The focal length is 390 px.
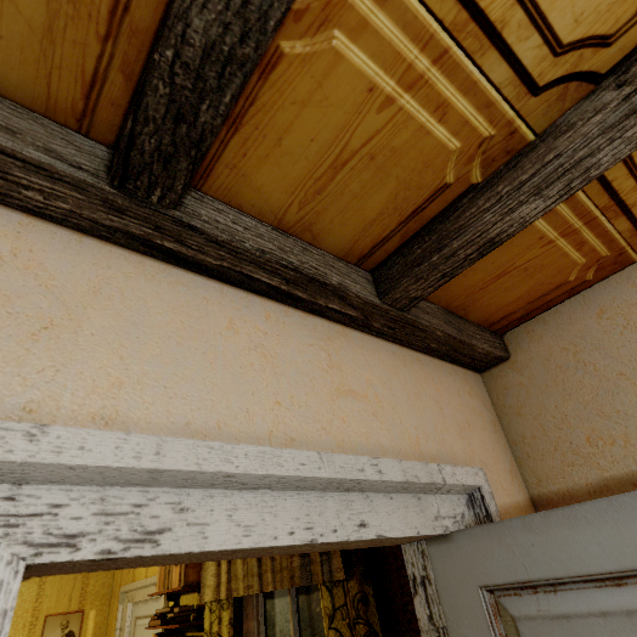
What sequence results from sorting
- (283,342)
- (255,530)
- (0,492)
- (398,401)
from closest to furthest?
(0,492) → (255,530) → (283,342) → (398,401)

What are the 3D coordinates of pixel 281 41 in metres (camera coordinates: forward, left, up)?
(0.77, 0.07, 0.54)

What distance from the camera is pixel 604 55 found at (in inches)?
34.6

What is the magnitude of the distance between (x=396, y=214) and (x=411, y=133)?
0.83 feet

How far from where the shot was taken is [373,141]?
3.19 feet

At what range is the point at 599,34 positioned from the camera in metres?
0.84

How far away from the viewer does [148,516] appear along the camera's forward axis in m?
0.70

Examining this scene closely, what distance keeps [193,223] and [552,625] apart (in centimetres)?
129

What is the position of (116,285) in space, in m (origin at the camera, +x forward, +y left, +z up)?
(0.91, 0.48, 0.08)

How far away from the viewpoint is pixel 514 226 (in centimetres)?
112

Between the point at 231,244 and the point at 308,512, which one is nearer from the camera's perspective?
the point at 308,512

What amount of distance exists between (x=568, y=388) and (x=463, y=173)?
3.50 ft

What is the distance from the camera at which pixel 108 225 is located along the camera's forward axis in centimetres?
92

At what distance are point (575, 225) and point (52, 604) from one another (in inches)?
263

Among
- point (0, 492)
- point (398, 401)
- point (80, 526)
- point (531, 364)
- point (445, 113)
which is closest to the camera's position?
point (0, 492)

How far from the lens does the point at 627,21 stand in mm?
829

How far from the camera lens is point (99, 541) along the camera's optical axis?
0.63 m

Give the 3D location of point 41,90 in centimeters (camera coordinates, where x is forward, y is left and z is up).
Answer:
(78, 55, 46)

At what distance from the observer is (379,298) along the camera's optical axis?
1.33 meters

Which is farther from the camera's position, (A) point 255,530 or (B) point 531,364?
(B) point 531,364

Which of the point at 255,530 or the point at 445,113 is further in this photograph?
the point at 445,113

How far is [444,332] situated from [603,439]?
0.70 meters

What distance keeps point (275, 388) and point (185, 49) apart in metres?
0.76
